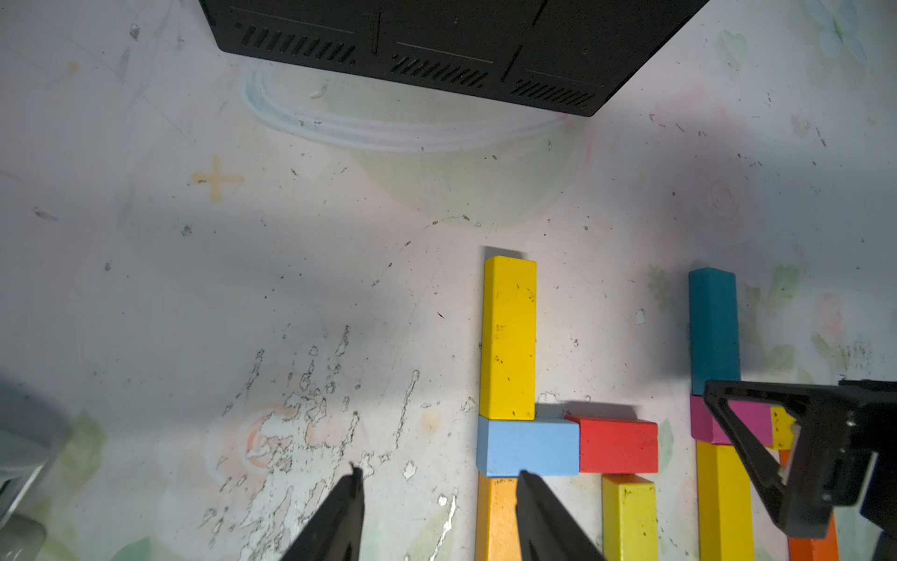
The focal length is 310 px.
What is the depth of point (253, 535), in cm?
15.4
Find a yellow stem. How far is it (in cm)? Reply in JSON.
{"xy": [509, 341], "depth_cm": 18.6}
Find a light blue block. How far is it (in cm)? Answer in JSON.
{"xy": [527, 448], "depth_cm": 18.0}
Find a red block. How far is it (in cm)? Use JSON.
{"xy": [615, 444], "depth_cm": 19.6}
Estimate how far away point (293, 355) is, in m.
0.168
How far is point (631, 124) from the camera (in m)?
0.252
